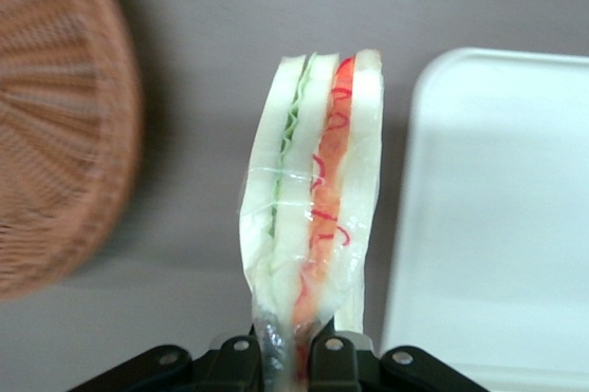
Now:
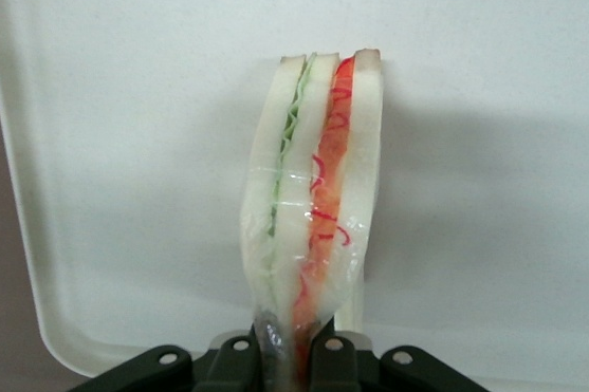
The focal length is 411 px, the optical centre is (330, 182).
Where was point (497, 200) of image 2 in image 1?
out of view
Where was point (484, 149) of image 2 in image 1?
out of view
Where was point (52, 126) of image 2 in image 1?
[422, 198]
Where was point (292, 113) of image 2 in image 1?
moved
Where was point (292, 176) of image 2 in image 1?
moved
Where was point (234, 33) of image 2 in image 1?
[574, 134]
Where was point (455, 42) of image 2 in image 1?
out of view
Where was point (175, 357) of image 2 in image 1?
on the gripper
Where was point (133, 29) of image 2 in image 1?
[501, 131]
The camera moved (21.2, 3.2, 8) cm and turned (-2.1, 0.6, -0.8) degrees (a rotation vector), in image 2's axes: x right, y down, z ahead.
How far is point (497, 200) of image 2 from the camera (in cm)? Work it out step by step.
Match in image 1: out of view, so can't triangulate
Estimated depth ≈ 22.4 cm
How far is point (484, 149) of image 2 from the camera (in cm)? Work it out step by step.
Match in image 1: out of view, so can't triangulate
Estimated depth ≈ 21.5 cm
